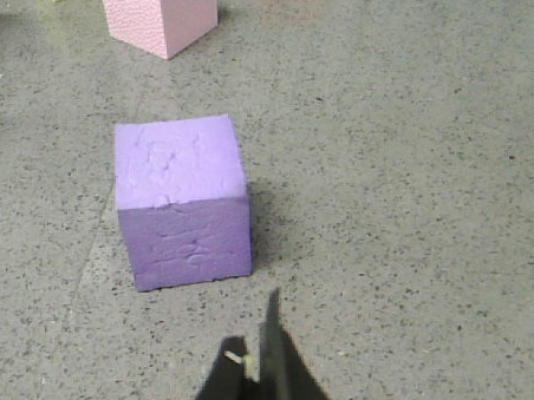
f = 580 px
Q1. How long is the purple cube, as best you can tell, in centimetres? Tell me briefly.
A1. It's 8.1 centimetres long.

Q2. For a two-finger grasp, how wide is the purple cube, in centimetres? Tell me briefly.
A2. Somewhere near 5.7 centimetres.

